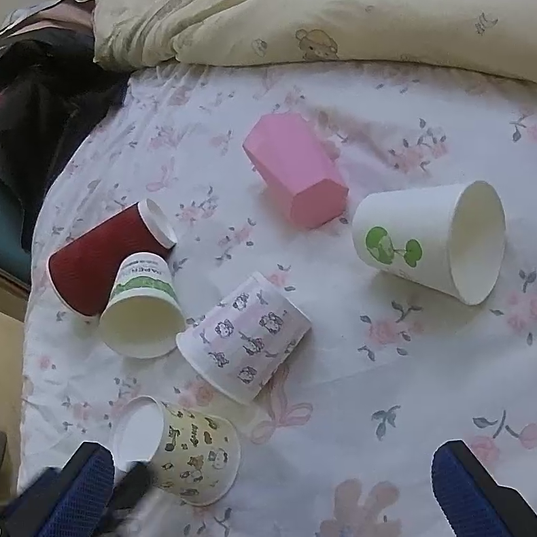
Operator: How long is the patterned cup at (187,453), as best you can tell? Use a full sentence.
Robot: Measured end to end, the patterned cup at (187,453) is approximately 89 mm.
